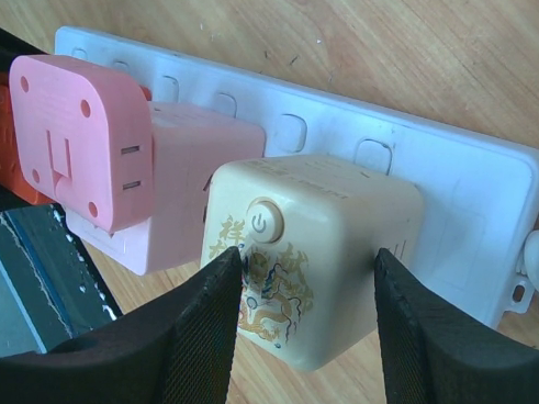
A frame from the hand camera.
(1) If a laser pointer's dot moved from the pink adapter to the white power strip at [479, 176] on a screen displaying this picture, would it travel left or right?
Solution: right
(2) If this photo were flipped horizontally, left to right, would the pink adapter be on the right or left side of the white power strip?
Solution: right
